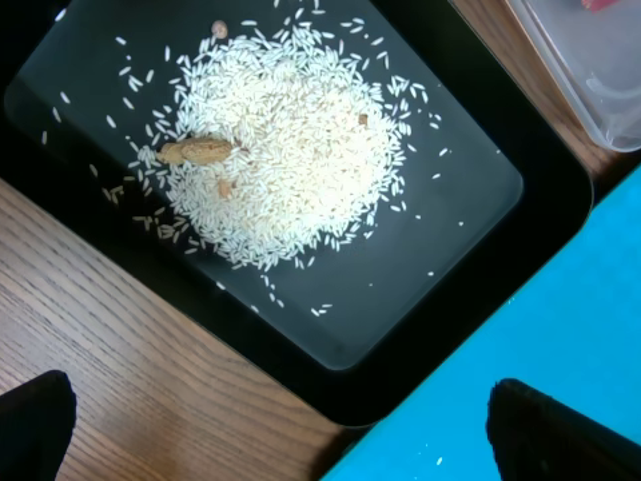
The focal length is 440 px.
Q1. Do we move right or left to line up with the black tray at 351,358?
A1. right

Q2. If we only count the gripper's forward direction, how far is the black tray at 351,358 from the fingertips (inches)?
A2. 5.6

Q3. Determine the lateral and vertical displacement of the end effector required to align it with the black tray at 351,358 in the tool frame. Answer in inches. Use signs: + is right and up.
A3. [1.7, -4.5]

